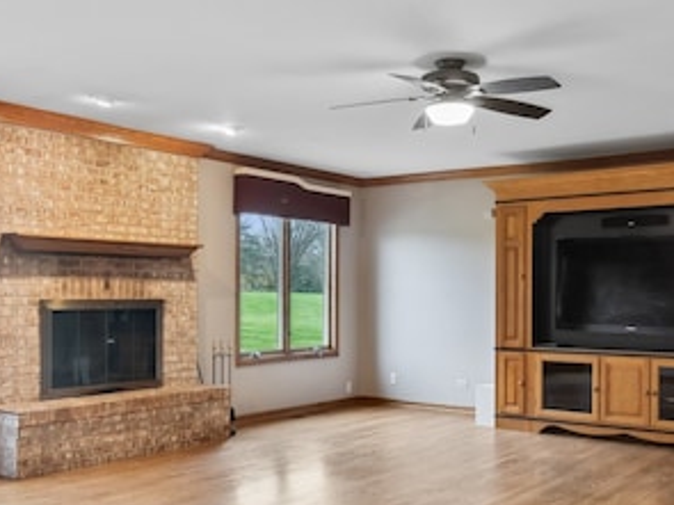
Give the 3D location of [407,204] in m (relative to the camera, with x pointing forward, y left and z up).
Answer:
(9.25, -0.80, 0.52)

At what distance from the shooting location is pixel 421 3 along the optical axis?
3868 mm

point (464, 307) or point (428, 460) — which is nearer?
point (428, 460)

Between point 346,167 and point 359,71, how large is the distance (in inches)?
146

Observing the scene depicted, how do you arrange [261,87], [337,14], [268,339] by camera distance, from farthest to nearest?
[268,339] > [261,87] > [337,14]

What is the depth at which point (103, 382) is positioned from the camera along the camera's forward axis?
6721mm

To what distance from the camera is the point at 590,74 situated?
504 centimetres

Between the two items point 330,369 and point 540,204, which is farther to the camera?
point 330,369

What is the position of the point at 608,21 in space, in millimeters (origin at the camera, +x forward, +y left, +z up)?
(4097, -1339, 1127)

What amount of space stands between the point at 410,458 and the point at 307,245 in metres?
3.30

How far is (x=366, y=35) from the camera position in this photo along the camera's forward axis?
171 inches

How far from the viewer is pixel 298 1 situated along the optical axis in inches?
153

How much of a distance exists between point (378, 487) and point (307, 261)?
4001 millimetres

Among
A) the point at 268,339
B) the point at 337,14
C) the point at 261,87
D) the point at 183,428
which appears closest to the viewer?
the point at 337,14

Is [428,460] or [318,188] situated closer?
[428,460]

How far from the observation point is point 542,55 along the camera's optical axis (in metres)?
4.65

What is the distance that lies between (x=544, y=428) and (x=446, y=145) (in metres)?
2.74

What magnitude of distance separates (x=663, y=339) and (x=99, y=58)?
501 cm

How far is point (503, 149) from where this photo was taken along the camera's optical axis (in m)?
7.66

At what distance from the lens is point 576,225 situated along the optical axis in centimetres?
752

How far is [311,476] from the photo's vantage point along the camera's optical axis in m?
5.65

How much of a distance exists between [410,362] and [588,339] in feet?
7.53

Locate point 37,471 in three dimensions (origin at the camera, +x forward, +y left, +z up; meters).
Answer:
(5.73, 2.06, -1.52)
